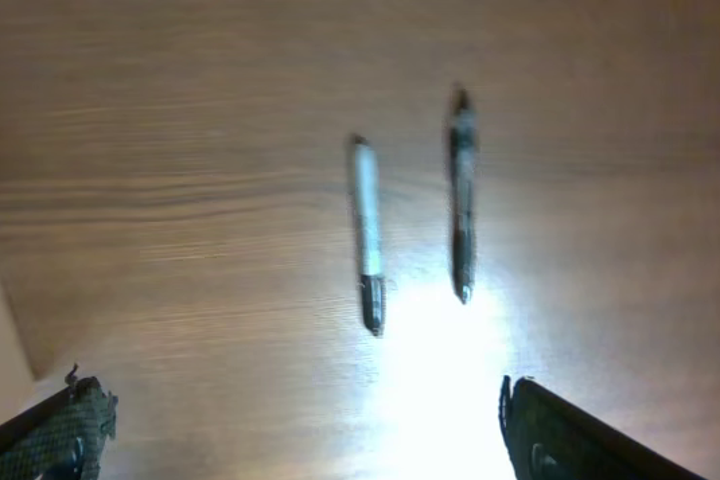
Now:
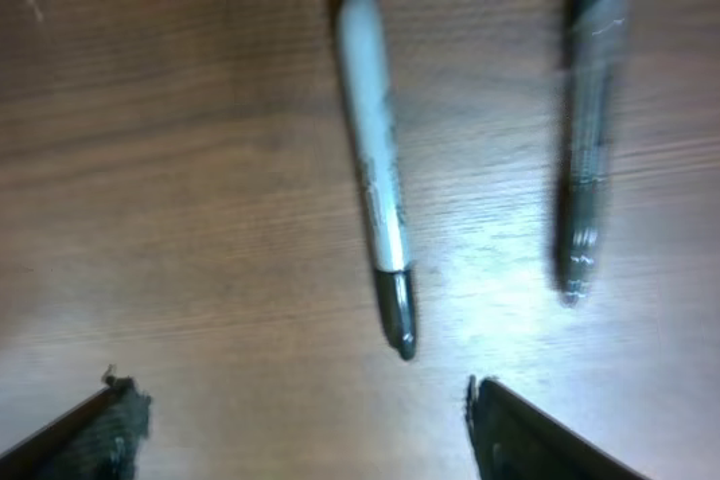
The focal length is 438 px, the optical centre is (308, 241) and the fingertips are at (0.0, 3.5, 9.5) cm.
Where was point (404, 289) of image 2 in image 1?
[377, 288]
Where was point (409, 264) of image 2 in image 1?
[380, 273]
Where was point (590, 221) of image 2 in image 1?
[467, 254]
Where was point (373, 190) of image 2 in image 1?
[365, 231]
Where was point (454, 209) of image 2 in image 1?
[401, 244]
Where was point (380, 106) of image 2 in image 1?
[371, 191]
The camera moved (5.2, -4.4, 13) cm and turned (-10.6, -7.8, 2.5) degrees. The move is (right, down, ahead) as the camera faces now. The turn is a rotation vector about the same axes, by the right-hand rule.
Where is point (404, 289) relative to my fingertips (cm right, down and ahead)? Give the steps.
Same point in image 1: (377, 288)
Lens distortion: small
Without the rotation = (377, 288) rotated by (10.6, 7.8, -2.5) degrees = (440, 202)
Disparity in y = 202 − 289 = -87 px
Pixels from centre = 202 − 241 = -39 px
Depth = (focal length × move down − pixels from centre × move ahead) ÷ disparity = (438 × (-4.4) − (-39) × 13) ÷ (-87) = (-1927.2 − (-507)) ÷ (-87) = -1420.2 ÷ (-87) = 16.3 cm
Right of the camera = (x − centre x) × depth ÷ focal length = (404 − 308) × 16.3 ÷ 438 = 3.6 cm
Down from the camera = (y − centre y) × depth ÷ focal length = (289 − 241) × 16.3 ÷ 438 = 1.8 cm
Offset = (right, down, depth) − fingertips = (3.6, 1.8, 16.3) − (0.0, 3.5, 9.5) = (3.6, -1.7, 6.8) cm
Is that point where the fingertips would close? no
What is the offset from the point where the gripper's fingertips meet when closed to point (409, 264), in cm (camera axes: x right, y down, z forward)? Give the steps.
Same point in image 1: (380, 273)
Lens distortion: small
Without the rotation = (380, 273) rotated by (10.6, 7.8, -2.5) degrees = (443, 187)
Disparity in y = 187 − 264 = -77 px
Pixels from centre = 187 − 241 = -54 px
Depth = (focal length × move down − pixels from centre × move ahead) ÷ disparity = (438 × (-4.4) − (-54) × 13) ÷ (-77) = (-1927.2 − (-702)) ÷ (-77) = -1225.2 ÷ (-77) = 15.9 cm
Right of the camera = (x − centre x) × depth ÷ focal length = (409 − 308) × 15.9 ÷ 438 = 3.7 cm
Down from the camera = (y − centre y) × depth ÷ focal length = (264 − 241) × 15.9 ÷ 438 = 0.8 cm
Offset = (right, down, depth) − fingertips = (3.7, 0.8, 15.9) − (0.0, 3.5, 9.5) = (3.7, -2.7, 6.4) cm
Is that point where the fingertips would close? no
